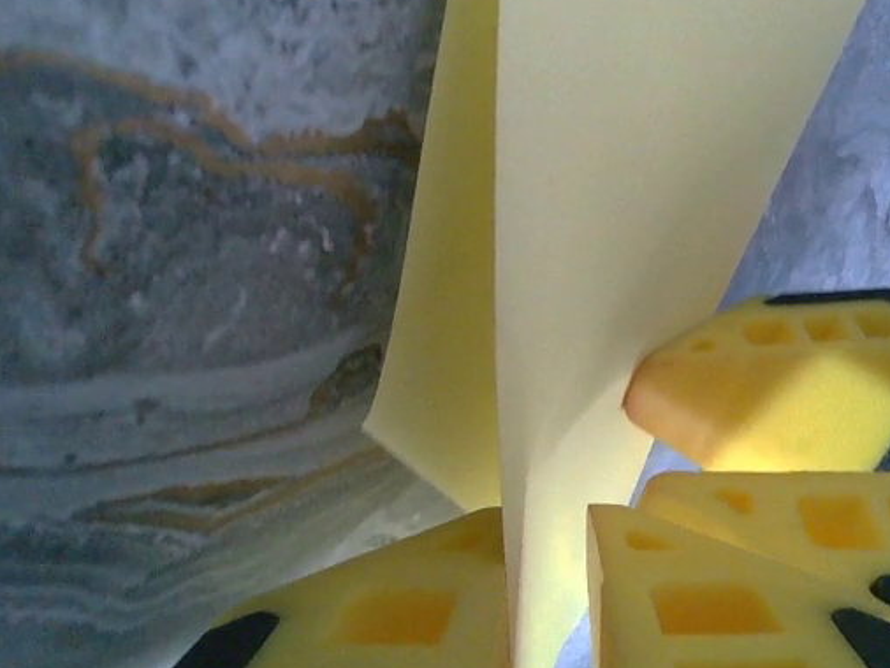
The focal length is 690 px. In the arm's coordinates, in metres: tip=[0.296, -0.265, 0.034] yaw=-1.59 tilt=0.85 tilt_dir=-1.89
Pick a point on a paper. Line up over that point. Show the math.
Paper: at (676, 6)
Going straight down, the gripper lands at: (459, 466)
Gap right in the picture ≈ 0.044 m
Gap up in the picture ≈ 0.057 m
Picture right, in the arm's axes = (cos(yaw), sin(yaw)) = (cos(-1.59), sin(-1.59)) = (-0.019, -1.000)
Picture up, in the arm's axes = (-sin(yaw), cos(yaw)) = (1.000, -0.019)
Move = gap right * picture right + gap up * picture up = 0.044 * (-0.019, -1.000) + 0.057 * (1.000, -0.019) = (0.056, -0.045) m
Target = tip + move = (0.296, -0.265) + (0.056, -0.045) = (0.352, -0.310) m
Distance to move = sqrt(0.056^2 + (-0.045)^2) = 0.072 m
Lined up before the move (within 0.02 m)? 0.072 >= 0.02, so no
